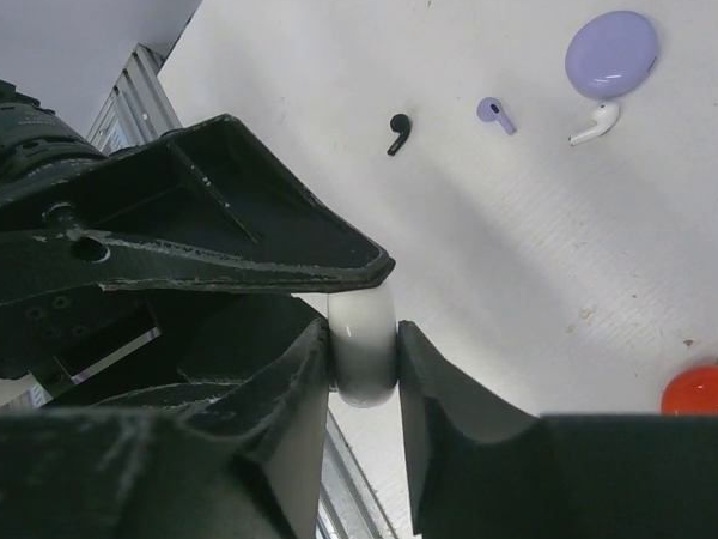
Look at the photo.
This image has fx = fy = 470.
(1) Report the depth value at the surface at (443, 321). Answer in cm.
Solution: Around 33.0 cm
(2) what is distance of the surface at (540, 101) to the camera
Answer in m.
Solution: Around 0.306 m
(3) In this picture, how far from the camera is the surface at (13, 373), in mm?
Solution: Around 156 mm
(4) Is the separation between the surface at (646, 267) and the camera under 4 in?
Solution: No
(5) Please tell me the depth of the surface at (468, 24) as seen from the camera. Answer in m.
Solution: Around 0.343 m
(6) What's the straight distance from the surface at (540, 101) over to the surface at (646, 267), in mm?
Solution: Around 127 mm
